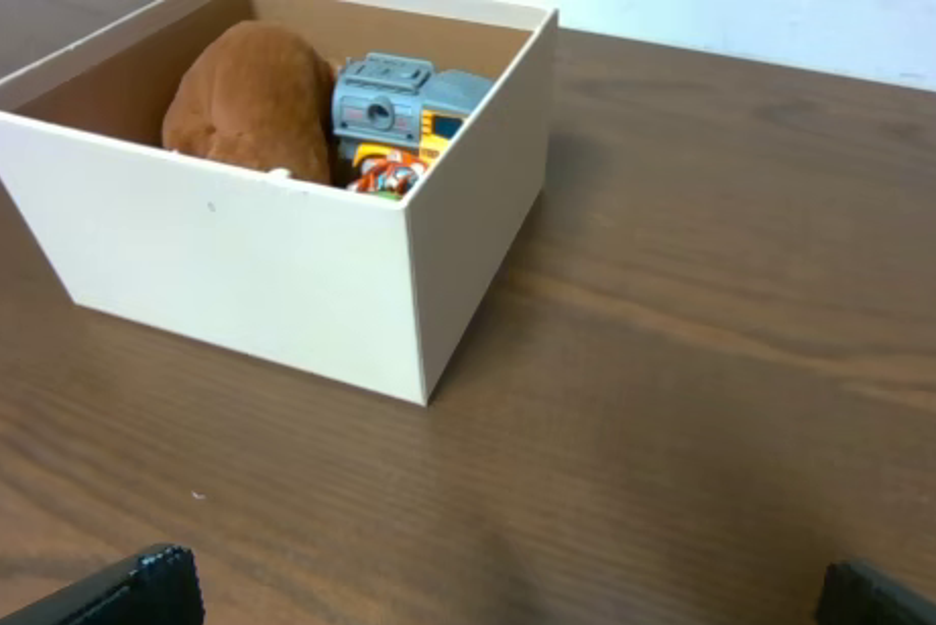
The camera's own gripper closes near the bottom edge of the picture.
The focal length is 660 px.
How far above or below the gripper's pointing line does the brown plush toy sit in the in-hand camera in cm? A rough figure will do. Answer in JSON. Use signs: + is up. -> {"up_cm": 5}
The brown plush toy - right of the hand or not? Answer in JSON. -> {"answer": false}
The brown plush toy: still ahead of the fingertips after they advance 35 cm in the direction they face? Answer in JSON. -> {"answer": false}
